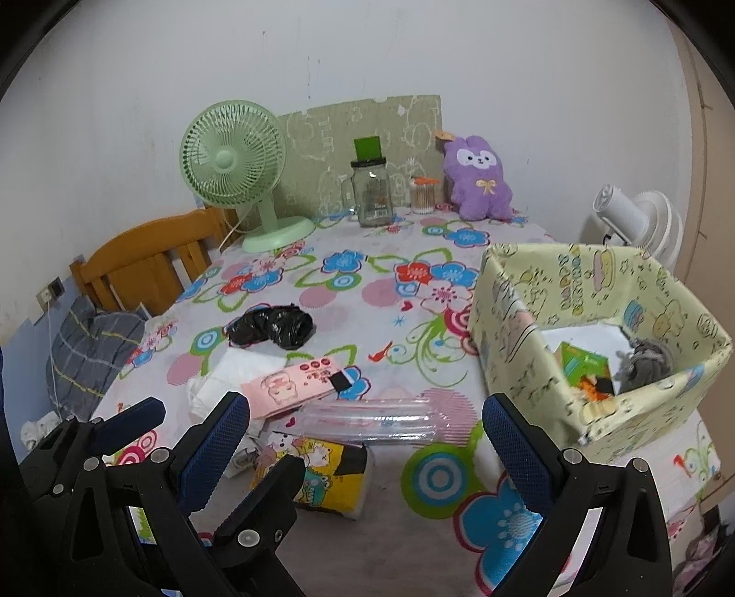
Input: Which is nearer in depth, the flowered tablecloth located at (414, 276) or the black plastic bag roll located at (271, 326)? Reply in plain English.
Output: From the camera's viewpoint, the closer of the flowered tablecloth located at (414, 276) and the black plastic bag roll located at (271, 326) is the black plastic bag roll.
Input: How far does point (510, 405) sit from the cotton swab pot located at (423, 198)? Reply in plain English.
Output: The real-world distance between the cotton swab pot located at (423, 198) and point (510, 405) is approximately 0.564 m.
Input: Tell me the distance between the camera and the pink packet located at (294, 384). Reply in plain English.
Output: The pink packet located at (294, 384) has a depth from the camera of 0.228 m.
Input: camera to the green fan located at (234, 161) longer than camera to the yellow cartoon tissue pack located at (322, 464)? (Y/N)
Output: Y
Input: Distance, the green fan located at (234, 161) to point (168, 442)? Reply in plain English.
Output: The distance separating the green fan located at (234, 161) and point (168, 442) is roughly 0.436 m.
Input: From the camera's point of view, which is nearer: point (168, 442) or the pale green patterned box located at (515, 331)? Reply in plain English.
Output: Between point (168, 442) and the pale green patterned box located at (515, 331), the one that comes first in depth is the pale green patterned box located at (515, 331).
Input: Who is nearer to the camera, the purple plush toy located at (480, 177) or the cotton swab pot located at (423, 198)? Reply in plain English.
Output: From the camera's viewpoint, the closer of the purple plush toy located at (480, 177) and the cotton swab pot located at (423, 198) is the purple plush toy.
